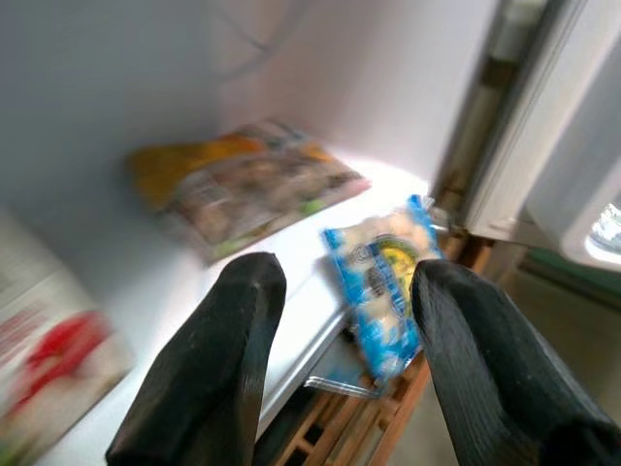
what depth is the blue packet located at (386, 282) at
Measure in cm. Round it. around 25 centimetres
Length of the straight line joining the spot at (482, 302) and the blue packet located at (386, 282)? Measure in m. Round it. around 0.18 metres
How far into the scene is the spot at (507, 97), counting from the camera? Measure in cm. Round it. around 29 centimetres
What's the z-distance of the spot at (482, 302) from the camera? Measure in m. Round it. around 0.07 metres
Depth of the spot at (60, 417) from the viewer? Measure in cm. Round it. around 16 centimetres
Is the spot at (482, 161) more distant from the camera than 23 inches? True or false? false
